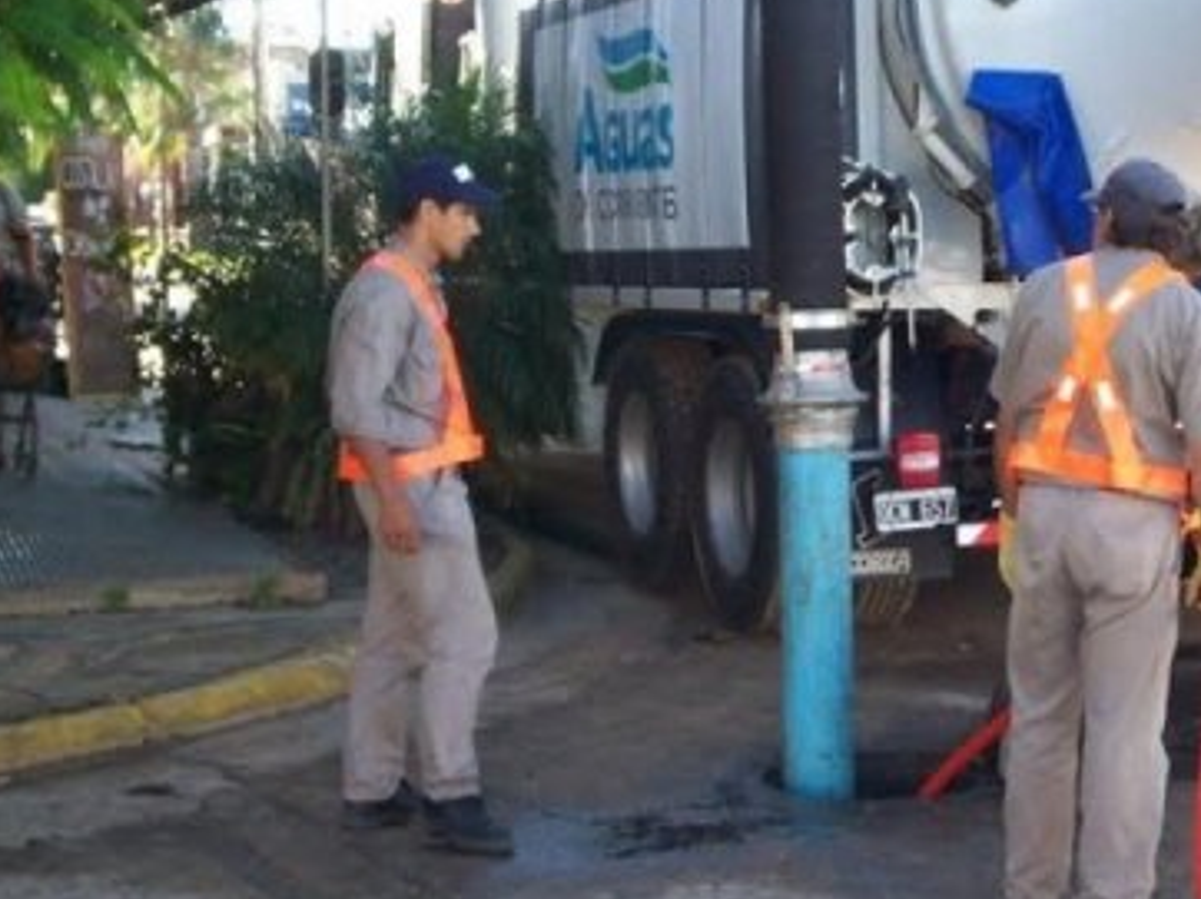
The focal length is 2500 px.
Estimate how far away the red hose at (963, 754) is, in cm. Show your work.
Edge pixels: (918, 797), (1008, 716)
Real size ≈ 33.6 cm
Apparent size = √((1008 − 918)² + (797 − 716)²) = 121 px
Depth = focal length × real size / apparent size = 2500 × 33.6 / 121 = 694.2 cm
